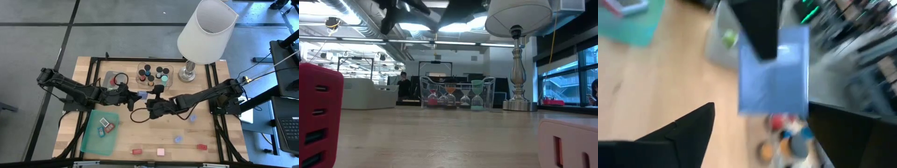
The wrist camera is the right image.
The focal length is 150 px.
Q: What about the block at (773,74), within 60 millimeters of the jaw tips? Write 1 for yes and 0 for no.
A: 1
